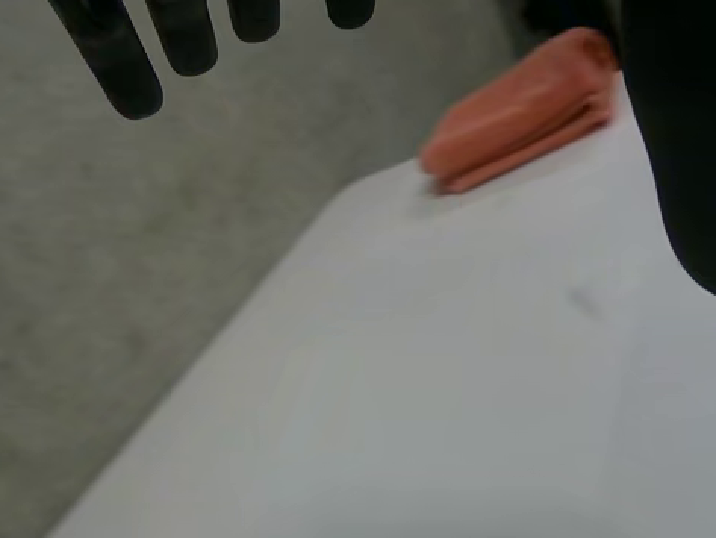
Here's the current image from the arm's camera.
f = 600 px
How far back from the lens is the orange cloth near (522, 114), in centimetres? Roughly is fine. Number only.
60

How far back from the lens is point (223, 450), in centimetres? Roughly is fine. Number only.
53

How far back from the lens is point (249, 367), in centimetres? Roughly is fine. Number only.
64

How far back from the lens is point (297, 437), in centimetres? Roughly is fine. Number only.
47

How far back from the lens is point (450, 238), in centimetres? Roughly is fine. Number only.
59

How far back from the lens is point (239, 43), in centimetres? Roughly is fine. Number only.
89

